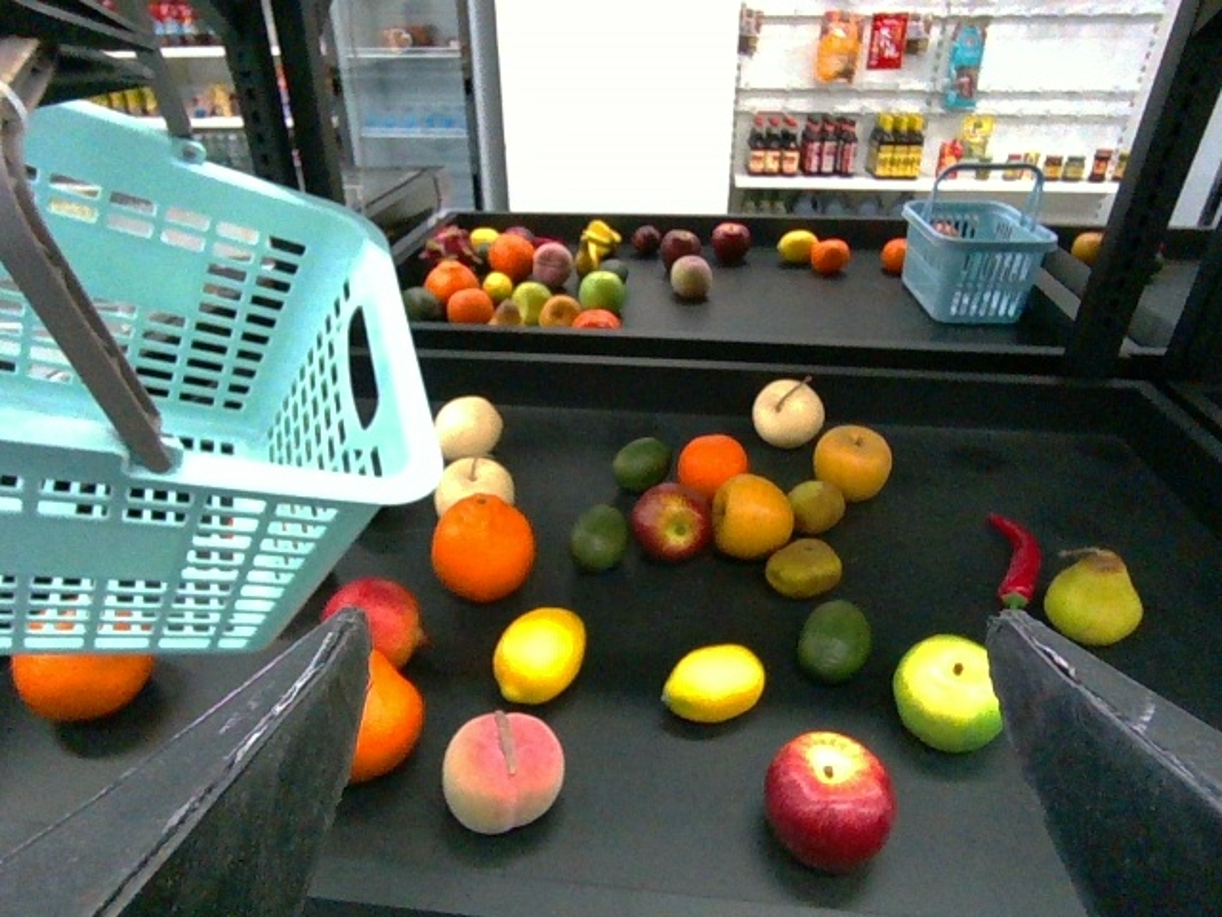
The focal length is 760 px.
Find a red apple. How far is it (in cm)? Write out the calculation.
Position in the image: (829, 799)
Edges: (784, 845), (875, 754)
Apparent span = √((875 - 784)² + (845 - 754)²) = 129 px
Actual span ≈ 8.6 cm
Distance from the camera = focal length · actual span / apparent span = 760 · 8.6 / 129 = 50.7 cm
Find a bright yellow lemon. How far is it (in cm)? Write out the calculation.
Position in the image: (715, 682)
Edges: (663, 684), (764, 684)
Apparent span = 764 - 663 = 101 px
Actual span ≈ 8.3 cm
Distance from the camera = focal length · actual span / apparent span = 760 · 8.3 / 101 = 62.5 cm
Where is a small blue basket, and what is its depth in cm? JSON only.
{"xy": [976, 256], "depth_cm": 149.8}
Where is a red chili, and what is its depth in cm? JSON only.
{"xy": [1018, 558], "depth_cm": 79.6}
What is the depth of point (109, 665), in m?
0.595
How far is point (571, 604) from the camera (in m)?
0.742
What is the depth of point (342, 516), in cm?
39.3
